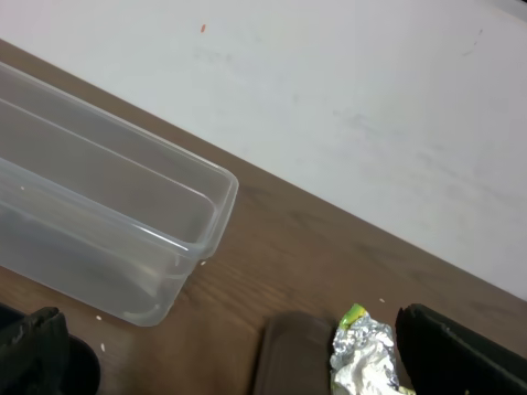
Getting the fingertips onto the foil wrapper requires moving 4.3 inches to the right, 6.8 inches down and 5.2 inches forward.
